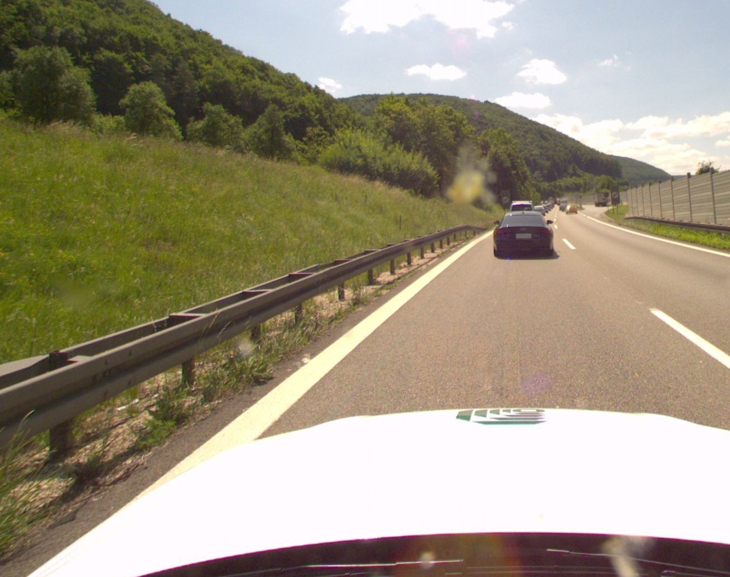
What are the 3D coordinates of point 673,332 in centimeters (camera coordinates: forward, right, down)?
(591, 362, 55)

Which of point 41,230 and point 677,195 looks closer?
point 41,230

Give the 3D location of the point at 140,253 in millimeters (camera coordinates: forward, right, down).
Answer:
(11513, -4032, -751)

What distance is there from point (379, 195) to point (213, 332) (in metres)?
28.8

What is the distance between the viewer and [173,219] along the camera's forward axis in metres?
13.7

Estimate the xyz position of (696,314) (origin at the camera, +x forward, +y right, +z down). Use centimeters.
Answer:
(688, 459, 42)

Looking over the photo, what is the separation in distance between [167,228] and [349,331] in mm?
7562

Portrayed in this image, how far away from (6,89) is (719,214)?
83.8 meters

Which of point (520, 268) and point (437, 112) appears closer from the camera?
point (520, 268)

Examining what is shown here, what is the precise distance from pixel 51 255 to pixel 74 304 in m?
1.45

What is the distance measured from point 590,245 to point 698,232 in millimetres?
5182

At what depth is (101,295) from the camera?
906 cm

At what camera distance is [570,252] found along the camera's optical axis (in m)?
17.1

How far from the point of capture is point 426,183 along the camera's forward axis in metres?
56.0

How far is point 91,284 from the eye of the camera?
917cm

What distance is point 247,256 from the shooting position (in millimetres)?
13229

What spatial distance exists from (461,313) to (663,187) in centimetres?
3162

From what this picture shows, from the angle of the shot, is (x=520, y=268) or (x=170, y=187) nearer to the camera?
(x=520, y=268)

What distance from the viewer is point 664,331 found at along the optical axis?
6.11m

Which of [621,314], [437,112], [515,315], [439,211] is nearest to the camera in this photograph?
[621,314]

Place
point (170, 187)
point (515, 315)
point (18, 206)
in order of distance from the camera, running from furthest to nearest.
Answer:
point (170, 187), point (18, 206), point (515, 315)

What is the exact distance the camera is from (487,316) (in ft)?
24.9

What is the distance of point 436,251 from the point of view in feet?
66.6
